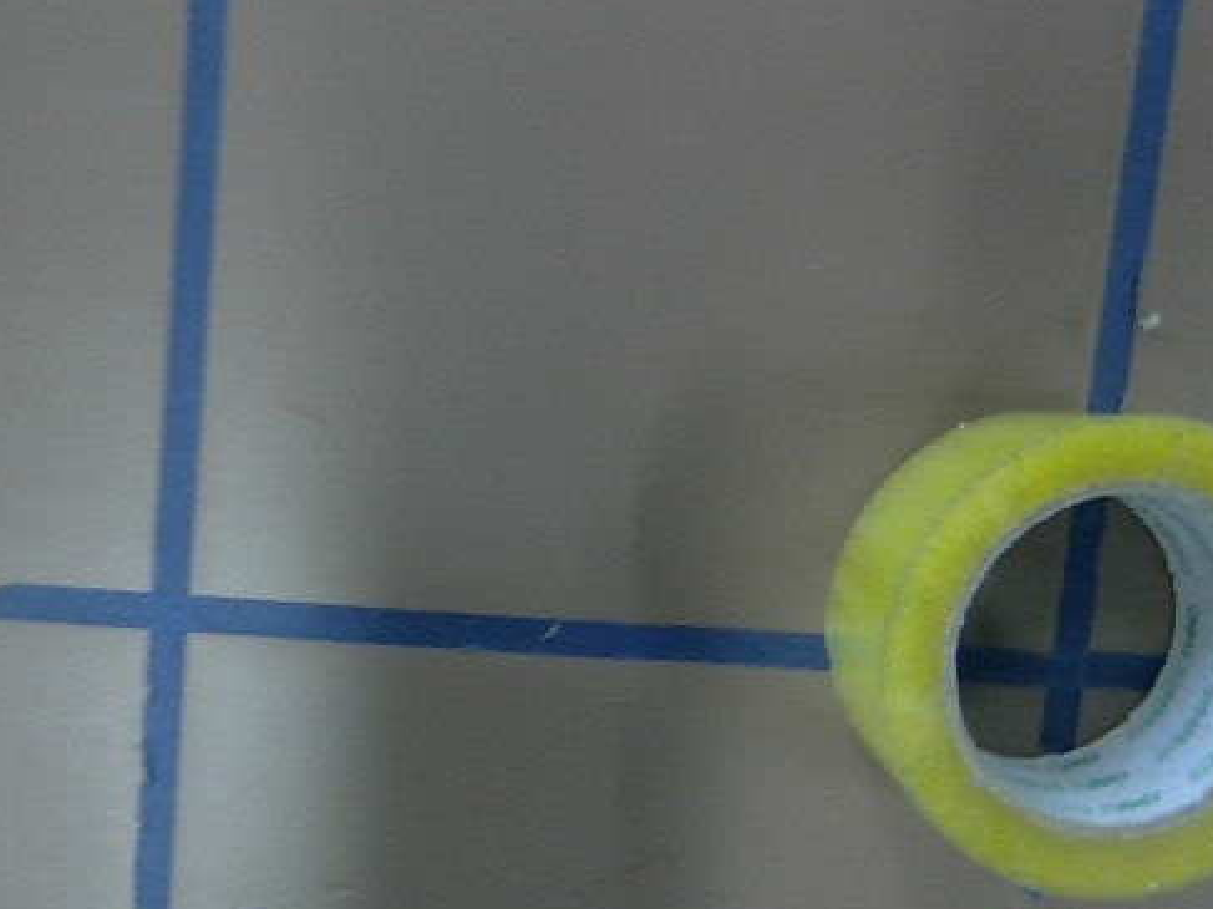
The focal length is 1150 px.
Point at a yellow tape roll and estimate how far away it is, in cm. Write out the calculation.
Pixel: (1201, 775)
Endpoints: (1084, 417), (1084, 895)
Size in pixels = 895 − 417 = 478 px
Physical size ≈ 11.1 cm
Depth = focal length × physical size / size in pixels = 1150 × 11.1 / 478 = 26.7 cm
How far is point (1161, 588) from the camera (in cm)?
31.4
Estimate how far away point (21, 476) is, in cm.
30.3
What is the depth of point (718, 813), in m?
0.317
